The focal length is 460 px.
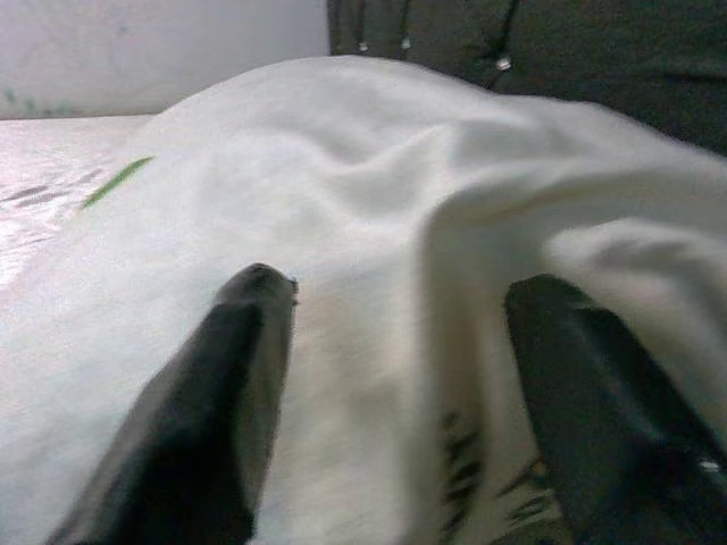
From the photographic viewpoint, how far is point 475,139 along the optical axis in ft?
0.45

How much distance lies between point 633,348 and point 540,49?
1.176 feet

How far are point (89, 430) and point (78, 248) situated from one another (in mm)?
74

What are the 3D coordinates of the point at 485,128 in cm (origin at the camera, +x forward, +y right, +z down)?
(14.2, 3.7, -4.2)

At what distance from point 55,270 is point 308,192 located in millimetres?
97

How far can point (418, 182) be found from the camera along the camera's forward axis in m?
0.13

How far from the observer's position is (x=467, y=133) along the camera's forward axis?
13.7cm

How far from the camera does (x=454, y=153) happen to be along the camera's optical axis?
132 millimetres

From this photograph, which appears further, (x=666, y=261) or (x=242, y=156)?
(x=242, y=156)

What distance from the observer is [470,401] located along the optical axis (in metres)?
0.12

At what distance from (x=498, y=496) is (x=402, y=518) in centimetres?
2.8

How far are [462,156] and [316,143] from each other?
0.07 meters

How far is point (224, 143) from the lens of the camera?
203 mm

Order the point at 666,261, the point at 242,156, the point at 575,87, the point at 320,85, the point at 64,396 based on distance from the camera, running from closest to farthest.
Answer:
1. the point at 666,261
2. the point at 64,396
3. the point at 242,156
4. the point at 320,85
5. the point at 575,87

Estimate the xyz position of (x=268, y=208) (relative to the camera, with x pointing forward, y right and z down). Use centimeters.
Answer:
(15.5, -3.2, -2.0)

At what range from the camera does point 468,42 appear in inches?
18.63

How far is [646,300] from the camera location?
0.366ft

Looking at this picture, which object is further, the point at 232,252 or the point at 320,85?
the point at 320,85

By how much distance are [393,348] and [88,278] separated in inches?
4.51

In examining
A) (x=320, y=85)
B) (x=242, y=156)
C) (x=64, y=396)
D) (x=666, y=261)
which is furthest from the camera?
(x=320, y=85)

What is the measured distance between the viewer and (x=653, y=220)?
0.12 meters

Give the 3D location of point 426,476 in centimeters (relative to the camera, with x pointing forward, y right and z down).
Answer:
(11.6, 1.6, 5.2)
